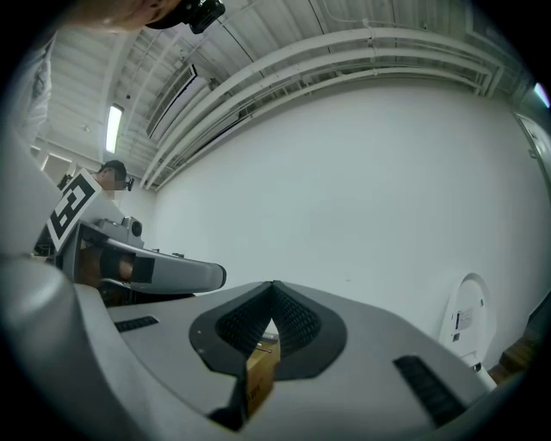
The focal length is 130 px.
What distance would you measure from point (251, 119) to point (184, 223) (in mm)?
1507

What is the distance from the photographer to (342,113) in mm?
785

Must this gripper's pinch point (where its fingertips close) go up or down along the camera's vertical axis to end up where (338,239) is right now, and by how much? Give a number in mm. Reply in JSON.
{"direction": "down", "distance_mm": 54}

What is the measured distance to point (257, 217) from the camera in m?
0.940

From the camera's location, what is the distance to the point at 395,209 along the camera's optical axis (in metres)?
0.534

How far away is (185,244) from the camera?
1.388m

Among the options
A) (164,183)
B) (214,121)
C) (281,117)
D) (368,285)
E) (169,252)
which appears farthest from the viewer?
(164,183)

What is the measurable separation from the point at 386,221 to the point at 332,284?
16.99 inches

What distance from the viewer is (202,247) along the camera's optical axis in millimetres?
1196

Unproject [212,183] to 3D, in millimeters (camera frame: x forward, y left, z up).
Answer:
(1352, 708, 407)

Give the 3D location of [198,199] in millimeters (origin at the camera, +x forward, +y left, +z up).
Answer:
(1432, 928, 239)

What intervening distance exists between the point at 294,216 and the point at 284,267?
32.1cm

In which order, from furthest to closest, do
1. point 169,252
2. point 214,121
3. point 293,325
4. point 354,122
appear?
point 169,252
point 214,121
point 354,122
point 293,325

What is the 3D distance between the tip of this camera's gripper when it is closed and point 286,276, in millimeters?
705

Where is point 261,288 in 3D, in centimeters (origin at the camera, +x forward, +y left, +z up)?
(9.7, 1.1, -5.6)

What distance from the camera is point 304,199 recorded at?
800 millimetres

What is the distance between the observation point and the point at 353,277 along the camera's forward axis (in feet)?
1.876

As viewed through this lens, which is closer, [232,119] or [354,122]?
[354,122]

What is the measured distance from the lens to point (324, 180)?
0.763m

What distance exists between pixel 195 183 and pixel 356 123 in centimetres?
188.7

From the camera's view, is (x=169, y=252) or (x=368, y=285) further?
(x=169, y=252)

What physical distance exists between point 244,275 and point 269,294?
89.0cm

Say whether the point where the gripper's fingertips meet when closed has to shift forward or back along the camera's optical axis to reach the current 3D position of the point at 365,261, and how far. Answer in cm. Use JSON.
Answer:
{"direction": "forward", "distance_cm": 45.6}

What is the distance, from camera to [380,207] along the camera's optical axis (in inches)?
22.68

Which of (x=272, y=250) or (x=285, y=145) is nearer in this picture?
(x=272, y=250)

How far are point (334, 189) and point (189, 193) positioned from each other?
176.5 centimetres

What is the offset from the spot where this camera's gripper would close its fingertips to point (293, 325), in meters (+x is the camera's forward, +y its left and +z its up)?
(-0.030, -0.020, -0.022)
